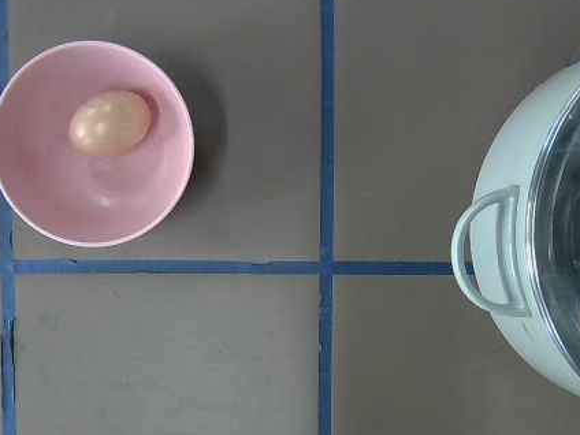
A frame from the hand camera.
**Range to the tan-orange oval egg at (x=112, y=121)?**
Its depth is about 43.6 centimetres.

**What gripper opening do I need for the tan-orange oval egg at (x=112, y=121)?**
I'd put it at 5.3 centimetres.

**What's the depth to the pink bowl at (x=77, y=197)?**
45.6 centimetres from the camera.

